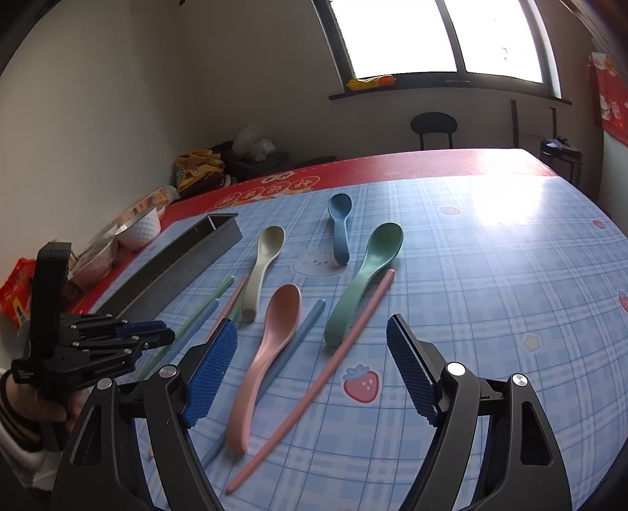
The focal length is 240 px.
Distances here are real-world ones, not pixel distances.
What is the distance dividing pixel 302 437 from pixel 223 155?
126.6 cm

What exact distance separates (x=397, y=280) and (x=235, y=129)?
145.9 centimetres

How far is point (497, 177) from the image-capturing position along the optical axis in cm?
32.1

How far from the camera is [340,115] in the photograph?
1.116 m

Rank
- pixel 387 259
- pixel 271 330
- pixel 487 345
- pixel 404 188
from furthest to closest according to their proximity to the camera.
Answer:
pixel 404 188 → pixel 387 259 → pixel 271 330 → pixel 487 345

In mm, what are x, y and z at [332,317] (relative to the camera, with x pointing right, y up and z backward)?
(17, -43, -183)

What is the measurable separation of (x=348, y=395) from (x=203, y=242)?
27.3 cm

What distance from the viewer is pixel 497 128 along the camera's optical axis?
2.849ft

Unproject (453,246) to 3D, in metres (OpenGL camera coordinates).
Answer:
(0.154, 0.016, -0.226)

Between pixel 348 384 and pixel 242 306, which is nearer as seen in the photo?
pixel 348 384

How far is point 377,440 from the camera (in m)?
0.111

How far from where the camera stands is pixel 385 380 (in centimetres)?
14.3

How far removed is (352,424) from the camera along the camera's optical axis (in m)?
0.125

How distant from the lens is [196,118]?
3.816 feet

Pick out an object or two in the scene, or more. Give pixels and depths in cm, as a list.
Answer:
- pink chopstick [338,354]: 16.6 cm
- pink spoon [271,346]: 17.9 cm

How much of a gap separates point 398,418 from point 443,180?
37.9 cm

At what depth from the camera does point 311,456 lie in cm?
11.3

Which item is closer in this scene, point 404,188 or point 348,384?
point 348,384
